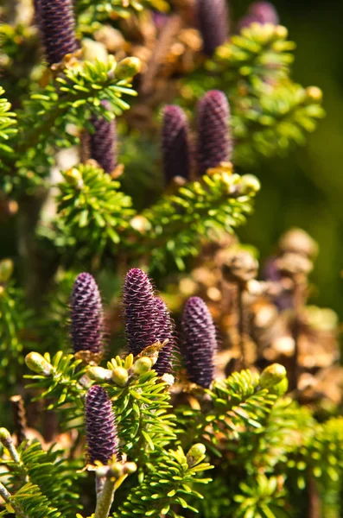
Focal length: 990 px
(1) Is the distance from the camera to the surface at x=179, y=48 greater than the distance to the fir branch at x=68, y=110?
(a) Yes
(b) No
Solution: (a) Yes
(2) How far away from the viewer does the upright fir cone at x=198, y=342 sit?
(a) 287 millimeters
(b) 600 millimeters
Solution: (b) 600 millimeters
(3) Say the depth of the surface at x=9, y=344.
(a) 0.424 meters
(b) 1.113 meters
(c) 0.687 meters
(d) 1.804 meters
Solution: (c) 0.687 meters
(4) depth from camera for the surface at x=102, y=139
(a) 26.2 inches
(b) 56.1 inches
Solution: (a) 26.2 inches
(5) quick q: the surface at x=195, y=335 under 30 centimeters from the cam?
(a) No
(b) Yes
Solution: (a) No
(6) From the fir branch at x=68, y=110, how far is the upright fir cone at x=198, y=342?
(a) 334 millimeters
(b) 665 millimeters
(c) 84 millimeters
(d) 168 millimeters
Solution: (d) 168 millimeters
